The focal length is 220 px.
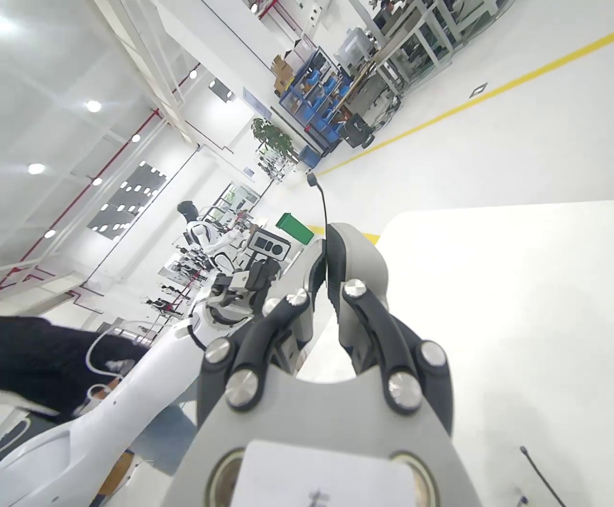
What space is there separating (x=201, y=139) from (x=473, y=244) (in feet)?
24.622

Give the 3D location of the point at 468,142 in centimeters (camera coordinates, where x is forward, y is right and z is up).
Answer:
(163.7, 110.0, 72.2)

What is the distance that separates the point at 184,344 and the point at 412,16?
4259mm

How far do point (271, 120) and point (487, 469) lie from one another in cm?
569.8

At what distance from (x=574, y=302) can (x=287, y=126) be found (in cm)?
535.4

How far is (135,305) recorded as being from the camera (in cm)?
567.3

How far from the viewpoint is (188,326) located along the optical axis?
0.317 meters

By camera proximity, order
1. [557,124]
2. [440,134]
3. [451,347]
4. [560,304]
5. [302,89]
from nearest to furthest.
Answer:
[560,304]
[451,347]
[557,124]
[440,134]
[302,89]

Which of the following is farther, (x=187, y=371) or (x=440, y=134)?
(x=440, y=134)

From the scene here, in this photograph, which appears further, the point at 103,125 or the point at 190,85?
the point at 190,85

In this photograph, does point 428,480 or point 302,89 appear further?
point 302,89

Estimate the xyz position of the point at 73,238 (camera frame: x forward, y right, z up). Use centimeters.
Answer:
(520.8, -614.3, -3.1)

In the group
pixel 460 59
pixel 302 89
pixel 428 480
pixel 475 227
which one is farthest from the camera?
pixel 302 89

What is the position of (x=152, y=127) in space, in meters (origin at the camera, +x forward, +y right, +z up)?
(5.773, -4.668, 2.954)

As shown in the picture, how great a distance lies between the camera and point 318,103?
4.528 m

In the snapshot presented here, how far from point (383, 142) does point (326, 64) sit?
262.2 cm

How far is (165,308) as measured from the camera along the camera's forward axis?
5336 mm

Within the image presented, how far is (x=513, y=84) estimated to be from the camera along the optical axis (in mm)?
1623

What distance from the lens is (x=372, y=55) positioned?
3.563 meters

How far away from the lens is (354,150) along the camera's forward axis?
3863mm

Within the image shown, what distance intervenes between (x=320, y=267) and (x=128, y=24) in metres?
5.936

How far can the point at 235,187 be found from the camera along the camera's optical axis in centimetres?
638.5

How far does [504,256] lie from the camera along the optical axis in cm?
32.8
